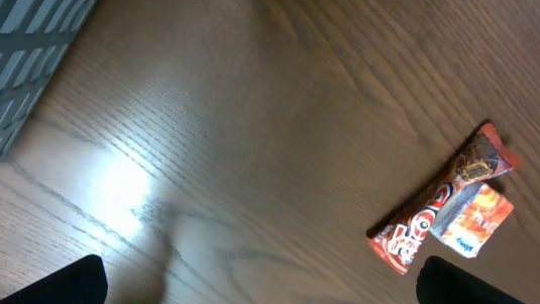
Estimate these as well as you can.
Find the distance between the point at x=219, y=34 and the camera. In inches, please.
I'd estimate 11.2 in.
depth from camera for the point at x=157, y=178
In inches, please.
Depth: 12.2 in.
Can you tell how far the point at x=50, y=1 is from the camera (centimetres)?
The depth is 17.7 cm.
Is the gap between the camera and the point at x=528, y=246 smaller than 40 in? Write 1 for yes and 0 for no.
1
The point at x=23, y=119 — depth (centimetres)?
Its depth is about 26.2 cm.
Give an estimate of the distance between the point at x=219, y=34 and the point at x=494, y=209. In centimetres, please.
It comes to 32.5 cm.
